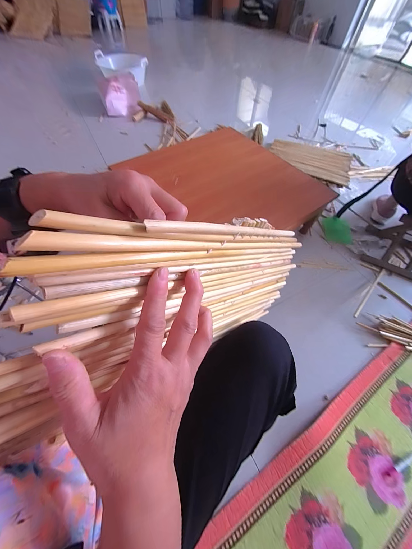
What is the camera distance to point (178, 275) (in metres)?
0.179

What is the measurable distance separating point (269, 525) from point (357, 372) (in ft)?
1.577

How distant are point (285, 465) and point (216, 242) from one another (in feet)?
2.195

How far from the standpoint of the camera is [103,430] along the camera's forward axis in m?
0.131

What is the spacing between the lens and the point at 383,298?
2.704 ft

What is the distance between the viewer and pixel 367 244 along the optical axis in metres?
0.973

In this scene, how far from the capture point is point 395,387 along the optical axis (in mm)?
649

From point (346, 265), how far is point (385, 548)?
0.834 m

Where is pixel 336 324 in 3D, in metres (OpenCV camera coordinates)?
(0.487, 0.188, 0.764)

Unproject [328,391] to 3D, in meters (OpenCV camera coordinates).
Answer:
(0.384, 0.367, 0.640)

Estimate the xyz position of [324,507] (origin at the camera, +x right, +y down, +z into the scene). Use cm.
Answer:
(28.4, 56.2, 49.3)

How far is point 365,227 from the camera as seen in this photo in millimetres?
1036

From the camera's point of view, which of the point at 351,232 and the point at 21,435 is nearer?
the point at 21,435

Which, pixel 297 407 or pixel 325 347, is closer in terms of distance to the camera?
pixel 297 407

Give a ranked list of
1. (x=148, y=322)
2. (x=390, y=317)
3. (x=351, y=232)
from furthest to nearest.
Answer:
(x=351, y=232) > (x=390, y=317) > (x=148, y=322)

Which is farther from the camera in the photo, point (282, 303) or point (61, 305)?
point (282, 303)

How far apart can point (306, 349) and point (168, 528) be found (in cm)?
70.3

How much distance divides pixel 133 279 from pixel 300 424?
68.8 cm

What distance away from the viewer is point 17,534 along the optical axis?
14.0 centimetres

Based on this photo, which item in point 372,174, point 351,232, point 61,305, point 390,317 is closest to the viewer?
point 61,305

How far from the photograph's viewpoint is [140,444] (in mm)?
139

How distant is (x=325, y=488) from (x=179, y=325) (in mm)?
683

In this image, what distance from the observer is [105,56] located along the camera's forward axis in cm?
194.8
